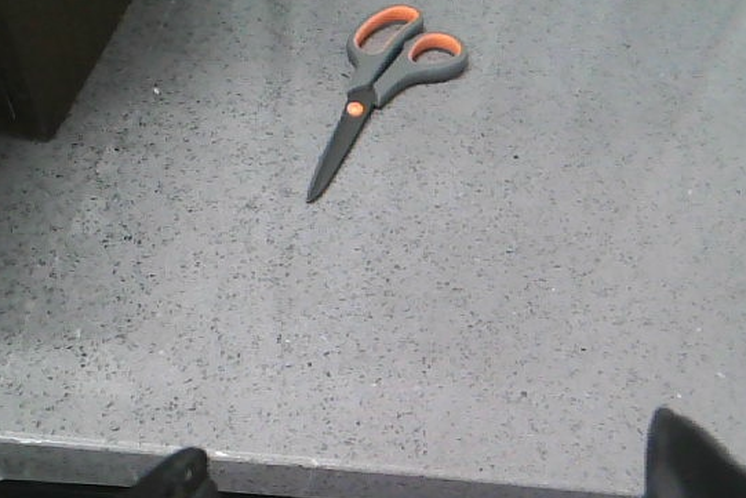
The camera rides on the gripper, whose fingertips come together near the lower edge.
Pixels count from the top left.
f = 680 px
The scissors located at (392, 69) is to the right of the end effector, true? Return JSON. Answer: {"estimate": false}
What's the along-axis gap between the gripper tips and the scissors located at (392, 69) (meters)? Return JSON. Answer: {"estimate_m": 0.375}
